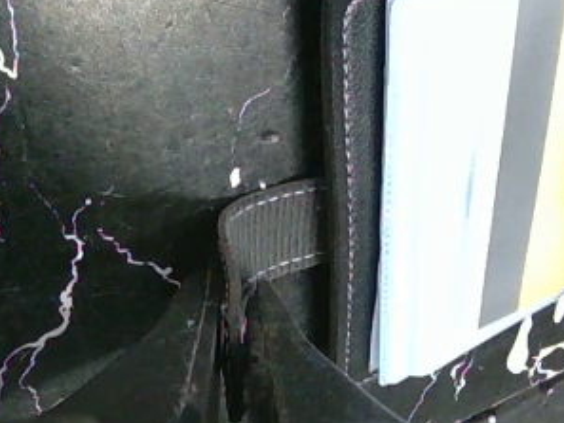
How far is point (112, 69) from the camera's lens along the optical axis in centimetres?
11.6

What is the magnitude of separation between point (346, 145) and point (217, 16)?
0.113 feet

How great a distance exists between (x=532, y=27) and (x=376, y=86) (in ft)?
0.11

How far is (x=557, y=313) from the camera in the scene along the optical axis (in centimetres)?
23.1

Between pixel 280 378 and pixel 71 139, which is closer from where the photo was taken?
pixel 280 378

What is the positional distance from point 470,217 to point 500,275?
0.081ft

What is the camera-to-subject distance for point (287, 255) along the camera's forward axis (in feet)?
0.50

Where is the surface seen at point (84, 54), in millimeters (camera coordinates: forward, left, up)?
(112, 30, 24)

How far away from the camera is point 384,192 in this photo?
0.478 ft

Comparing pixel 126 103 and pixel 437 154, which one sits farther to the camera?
pixel 437 154

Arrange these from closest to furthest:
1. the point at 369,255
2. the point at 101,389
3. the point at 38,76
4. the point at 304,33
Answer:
1. the point at 101,389
2. the point at 38,76
3. the point at 304,33
4. the point at 369,255

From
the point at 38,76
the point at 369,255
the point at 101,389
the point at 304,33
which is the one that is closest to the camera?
the point at 101,389

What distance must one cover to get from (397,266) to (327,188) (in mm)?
25

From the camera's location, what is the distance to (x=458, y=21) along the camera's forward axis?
5.22 inches

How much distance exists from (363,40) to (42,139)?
0.06 metres

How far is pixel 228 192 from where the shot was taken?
140 mm

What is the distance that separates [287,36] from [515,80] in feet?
0.16

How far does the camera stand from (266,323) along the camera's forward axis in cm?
11.5

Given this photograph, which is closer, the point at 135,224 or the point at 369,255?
the point at 135,224

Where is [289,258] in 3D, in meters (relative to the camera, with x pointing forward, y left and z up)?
(0.153, -0.001, -0.010)

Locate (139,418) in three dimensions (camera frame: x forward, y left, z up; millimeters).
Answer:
(79, 15, -22)

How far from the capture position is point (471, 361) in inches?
8.66

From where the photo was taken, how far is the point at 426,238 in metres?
0.16
